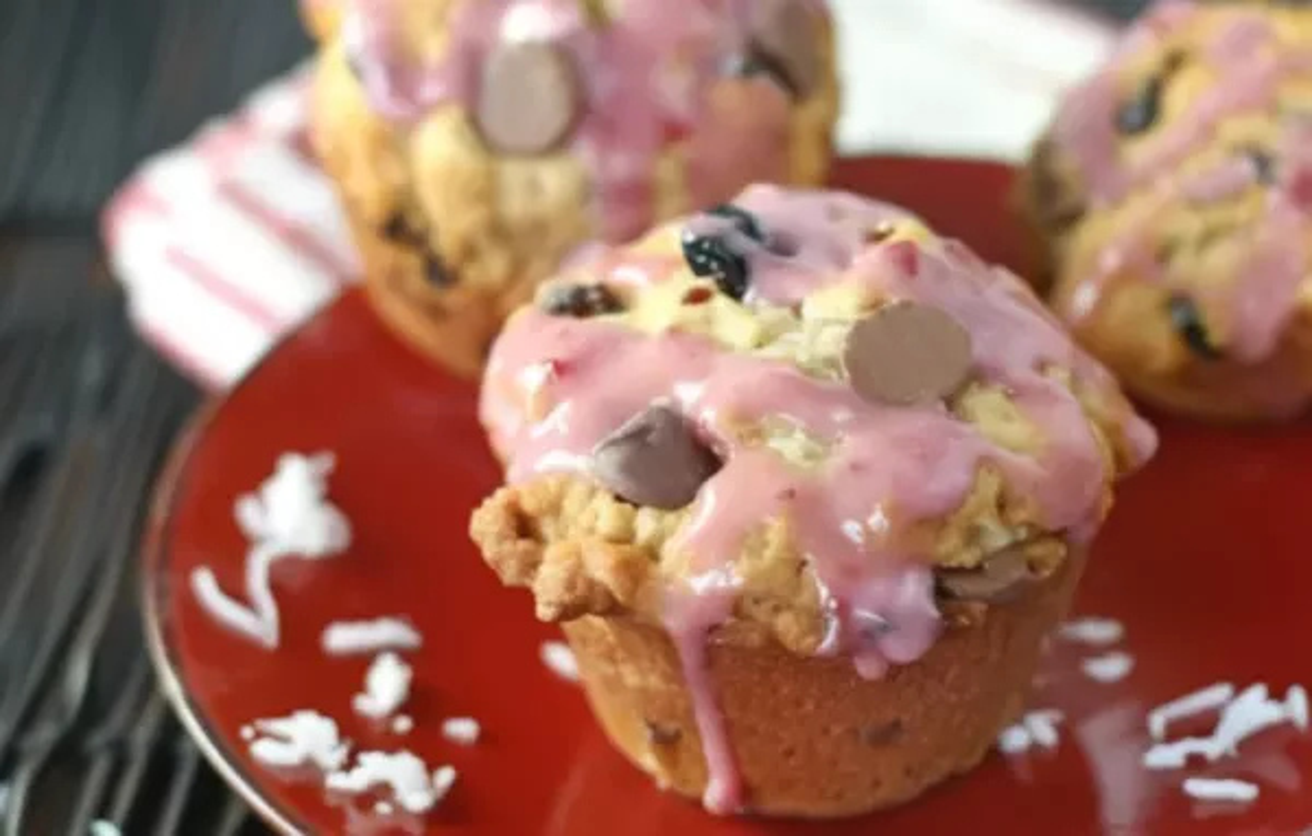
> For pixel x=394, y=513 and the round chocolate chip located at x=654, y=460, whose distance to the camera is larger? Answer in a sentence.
From the camera's viewpoint, the farther of pixel x=394, y=513 and the round chocolate chip located at x=654, y=460 is pixel x=394, y=513.
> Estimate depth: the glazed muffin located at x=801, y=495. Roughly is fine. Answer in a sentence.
The camera sees the glazed muffin located at x=801, y=495 at a depth of 32 centimeters.
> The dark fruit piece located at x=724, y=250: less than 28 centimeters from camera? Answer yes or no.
no
